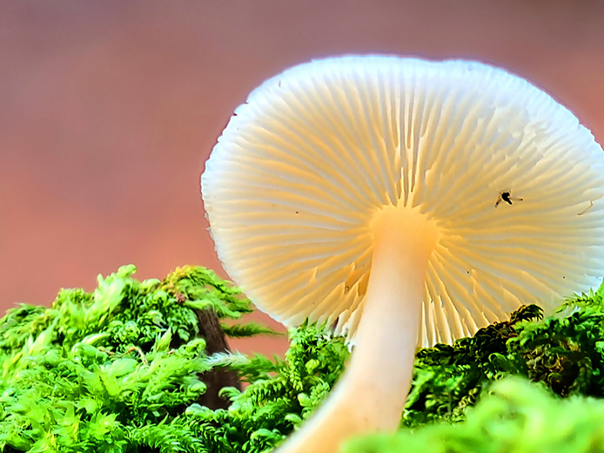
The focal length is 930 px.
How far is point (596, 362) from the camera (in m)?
0.076
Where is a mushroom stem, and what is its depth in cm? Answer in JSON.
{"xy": [366, 364], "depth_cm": 7.1}
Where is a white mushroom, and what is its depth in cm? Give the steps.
Pixel: (402, 219)
Edges: (259, 306), (573, 118)
Apparent size = sqrt((573 - 259)**2 + (306 - 118)**2) = 366 px
Real size ~ 3.2 cm
Depth = focal length * real size / apparent size = 930 * 3.2 / 366 = 8.1 cm
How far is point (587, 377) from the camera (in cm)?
7.4
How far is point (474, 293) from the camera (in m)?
0.091
